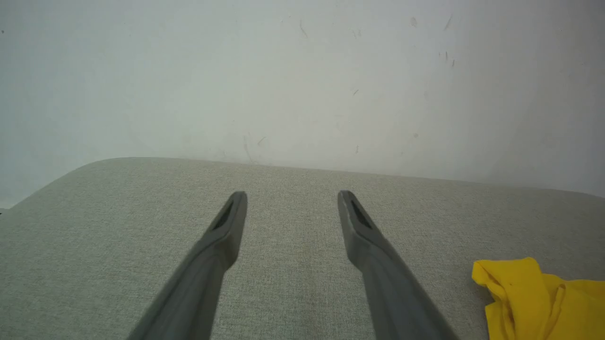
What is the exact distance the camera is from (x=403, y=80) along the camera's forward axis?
0.47 metres

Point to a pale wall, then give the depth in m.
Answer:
[303,75], 0.480 m

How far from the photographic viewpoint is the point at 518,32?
41.6cm

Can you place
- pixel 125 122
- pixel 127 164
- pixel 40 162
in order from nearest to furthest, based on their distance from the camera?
1. pixel 127 164
2. pixel 125 122
3. pixel 40 162

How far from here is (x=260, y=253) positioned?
238 millimetres

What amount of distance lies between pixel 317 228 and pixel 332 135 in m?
0.30

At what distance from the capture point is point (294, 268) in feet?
0.74

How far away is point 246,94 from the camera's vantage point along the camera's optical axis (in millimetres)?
506

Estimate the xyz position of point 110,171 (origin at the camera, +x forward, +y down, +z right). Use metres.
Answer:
(0.391, 0.013, -0.325)

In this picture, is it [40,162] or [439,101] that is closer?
[439,101]

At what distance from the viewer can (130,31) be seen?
45.4cm

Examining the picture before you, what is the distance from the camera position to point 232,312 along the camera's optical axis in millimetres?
186

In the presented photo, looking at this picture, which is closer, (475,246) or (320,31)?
(475,246)

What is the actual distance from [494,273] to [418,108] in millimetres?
382

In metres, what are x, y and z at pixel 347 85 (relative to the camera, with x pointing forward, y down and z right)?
(0.484, -0.164, 0.095)

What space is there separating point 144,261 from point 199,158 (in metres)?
0.40

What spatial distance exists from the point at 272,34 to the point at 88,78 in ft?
1.40

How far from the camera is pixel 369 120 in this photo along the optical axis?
0.52m
